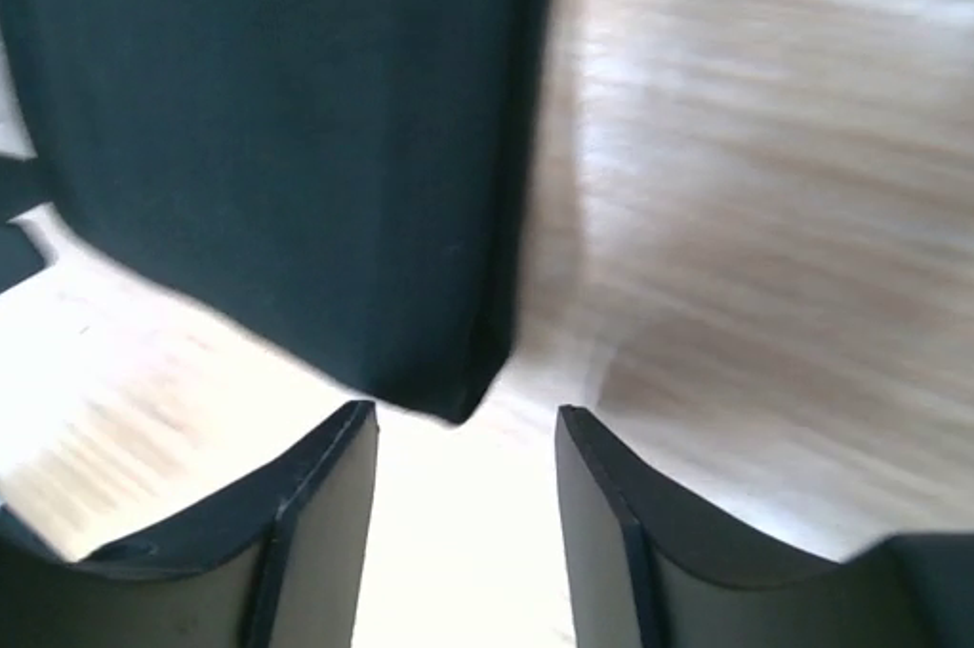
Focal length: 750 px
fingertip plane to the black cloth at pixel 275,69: 5.8 cm
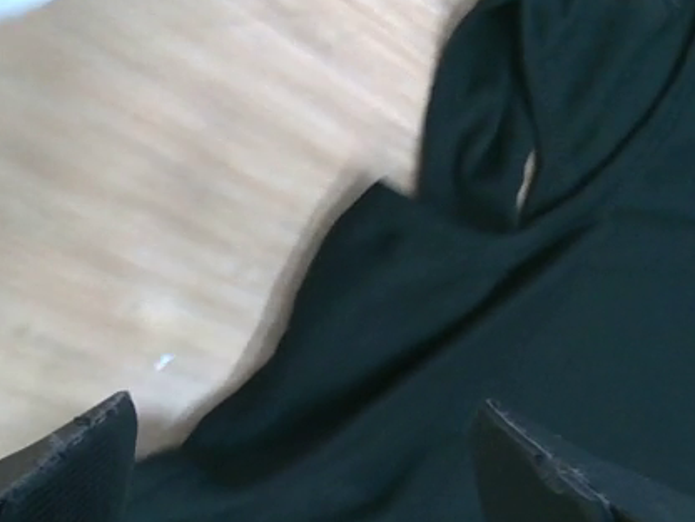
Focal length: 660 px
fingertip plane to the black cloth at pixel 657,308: 12.4 cm
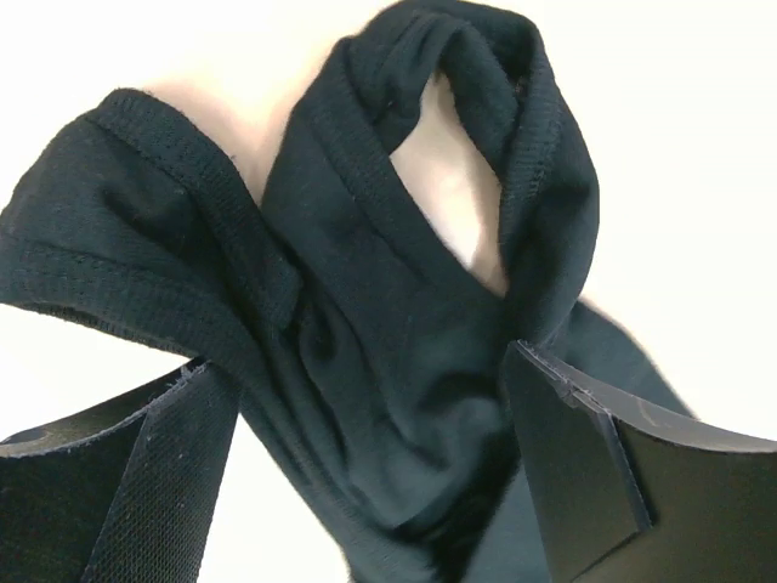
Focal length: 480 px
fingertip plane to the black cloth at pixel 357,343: 0.5 cm
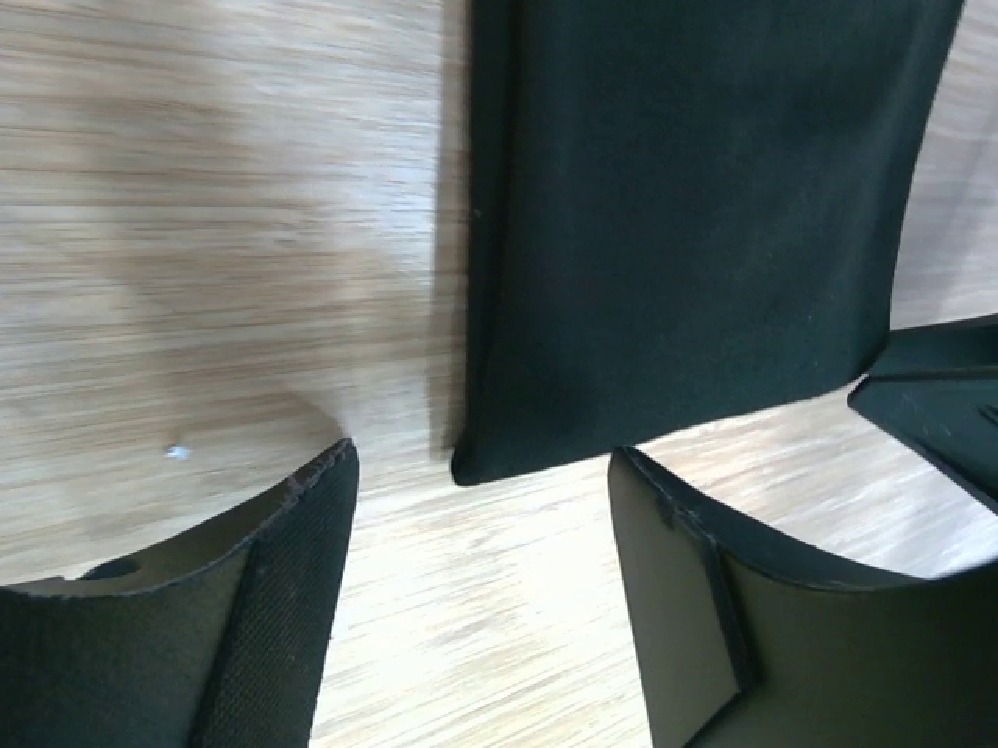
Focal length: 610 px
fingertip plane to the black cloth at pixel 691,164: 5.8 cm
